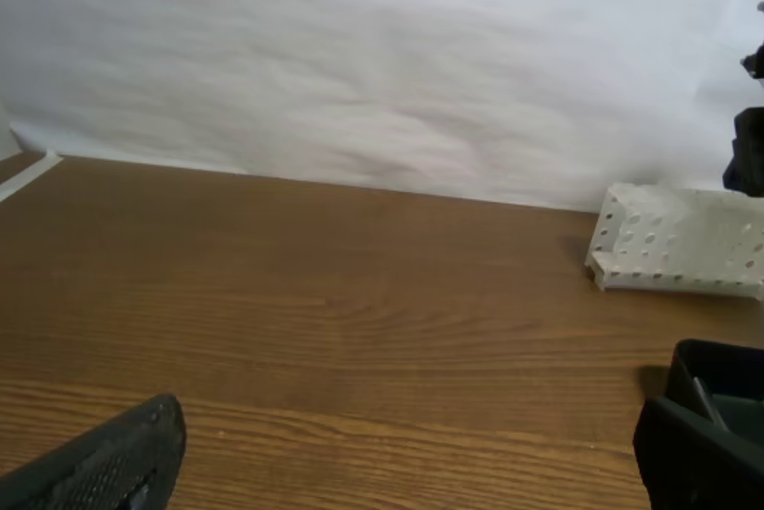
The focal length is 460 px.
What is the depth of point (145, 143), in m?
0.62
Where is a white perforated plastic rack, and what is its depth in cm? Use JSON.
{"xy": [684, 239], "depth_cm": 44.2}
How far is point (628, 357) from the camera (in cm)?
38.0
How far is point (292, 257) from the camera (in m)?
0.47
